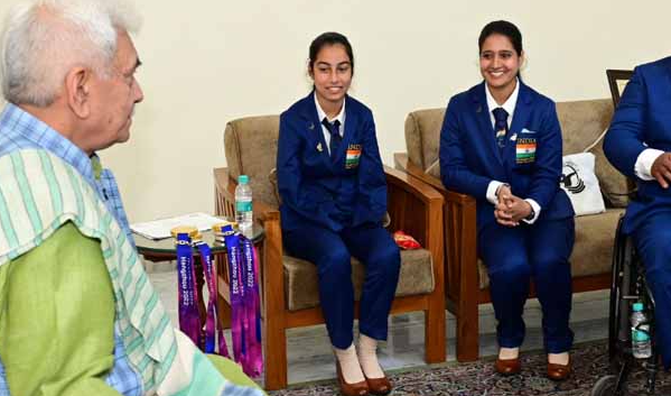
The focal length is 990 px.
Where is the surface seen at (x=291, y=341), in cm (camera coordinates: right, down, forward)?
(-17, 56, 386)

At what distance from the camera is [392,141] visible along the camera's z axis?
15.6 ft

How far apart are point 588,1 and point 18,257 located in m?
4.01

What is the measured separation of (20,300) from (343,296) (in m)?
1.97

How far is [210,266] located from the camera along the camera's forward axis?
10.1ft

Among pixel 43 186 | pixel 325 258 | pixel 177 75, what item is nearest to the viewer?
pixel 43 186

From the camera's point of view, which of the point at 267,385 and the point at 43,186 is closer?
the point at 43,186

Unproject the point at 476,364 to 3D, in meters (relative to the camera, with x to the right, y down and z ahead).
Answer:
(0.51, 0.60, 3.55)

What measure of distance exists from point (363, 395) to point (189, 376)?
167 centimetres

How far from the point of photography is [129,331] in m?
1.57

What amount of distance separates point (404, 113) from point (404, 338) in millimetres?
1289

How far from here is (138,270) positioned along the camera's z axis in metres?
1.58

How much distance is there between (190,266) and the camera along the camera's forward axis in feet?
9.91

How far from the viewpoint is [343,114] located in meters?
3.57

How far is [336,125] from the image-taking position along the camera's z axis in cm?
355

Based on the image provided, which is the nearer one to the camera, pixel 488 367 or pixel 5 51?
pixel 5 51

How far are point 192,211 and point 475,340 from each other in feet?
5.41

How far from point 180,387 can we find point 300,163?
195cm

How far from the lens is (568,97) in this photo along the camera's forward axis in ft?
16.2

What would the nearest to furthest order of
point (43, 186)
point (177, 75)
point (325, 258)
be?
point (43, 186), point (325, 258), point (177, 75)

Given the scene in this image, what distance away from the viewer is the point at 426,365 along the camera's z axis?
3.56 meters

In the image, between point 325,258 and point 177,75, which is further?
point 177,75

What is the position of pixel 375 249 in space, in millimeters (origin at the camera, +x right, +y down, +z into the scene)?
(136, 174, 3350)
